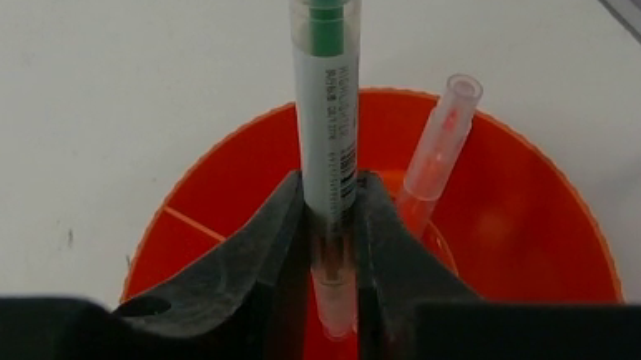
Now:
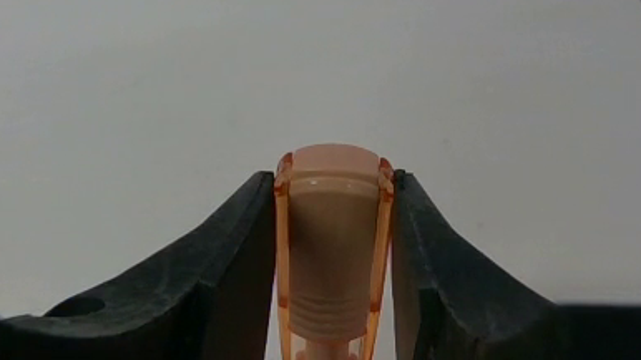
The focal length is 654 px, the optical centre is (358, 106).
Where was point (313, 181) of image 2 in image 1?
moved
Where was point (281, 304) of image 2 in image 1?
moved
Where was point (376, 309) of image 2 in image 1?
moved
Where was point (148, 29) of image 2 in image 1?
out of view
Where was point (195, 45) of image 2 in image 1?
out of view
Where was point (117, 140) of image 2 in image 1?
out of view
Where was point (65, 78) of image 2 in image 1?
out of view
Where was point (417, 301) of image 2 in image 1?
on the gripper
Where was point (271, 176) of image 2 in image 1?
on the gripper
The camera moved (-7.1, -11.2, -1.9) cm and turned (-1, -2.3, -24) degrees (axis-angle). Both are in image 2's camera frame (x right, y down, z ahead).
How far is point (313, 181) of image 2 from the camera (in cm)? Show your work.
In image 1: it moved, so can't triangulate
Depth by eye ≈ 13.3 cm
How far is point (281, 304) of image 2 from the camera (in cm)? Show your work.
In image 1: it moved, so can't triangulate
Depth by eye ≈ 15.3 cm
